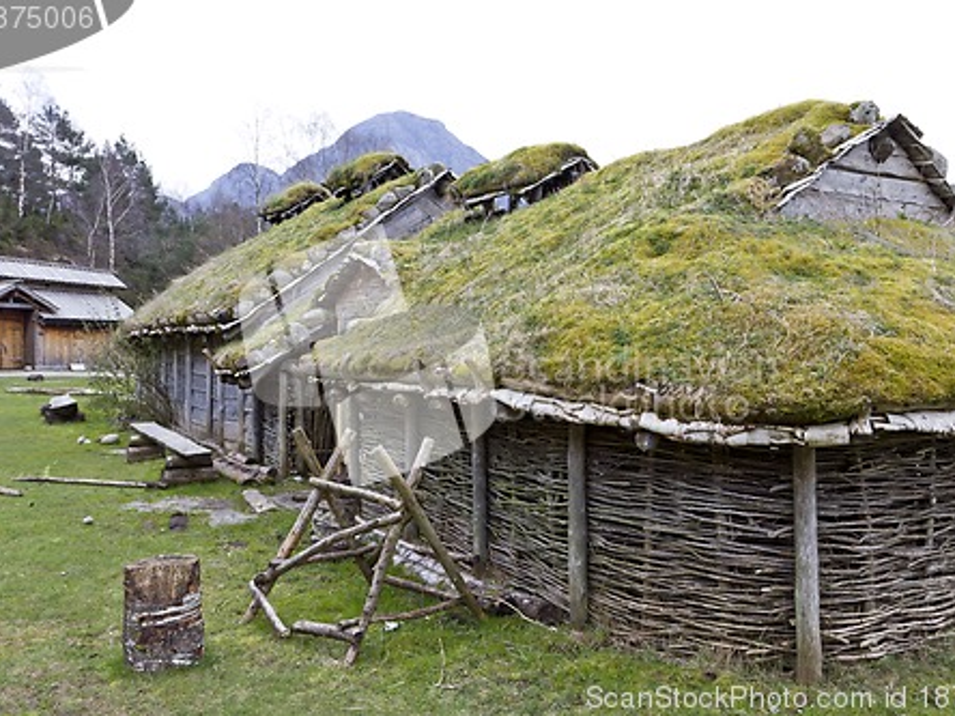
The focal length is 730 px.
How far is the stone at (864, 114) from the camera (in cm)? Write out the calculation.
Edge pixels: (848, 113), (880, 113)
True size ≈ 35.9 cm
Apparent size = 880 − 848 = 32 px
Depth = focal length × true size ÷ apparent size = 730 × 35.9 ÷ 32 = 819.0 cm
